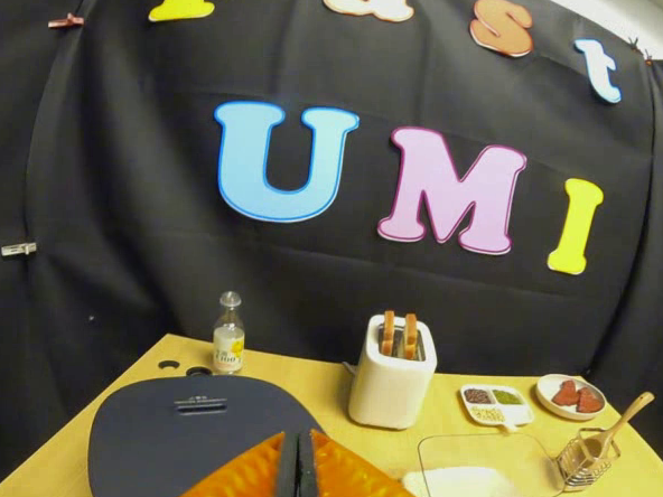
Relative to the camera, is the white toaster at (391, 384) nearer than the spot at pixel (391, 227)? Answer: yep
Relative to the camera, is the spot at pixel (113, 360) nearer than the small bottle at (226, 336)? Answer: nope
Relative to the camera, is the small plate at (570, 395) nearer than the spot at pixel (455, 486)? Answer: nope
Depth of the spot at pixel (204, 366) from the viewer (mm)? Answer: 692
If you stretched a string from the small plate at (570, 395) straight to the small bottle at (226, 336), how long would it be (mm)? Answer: 799
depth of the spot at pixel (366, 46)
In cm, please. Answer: 75.1
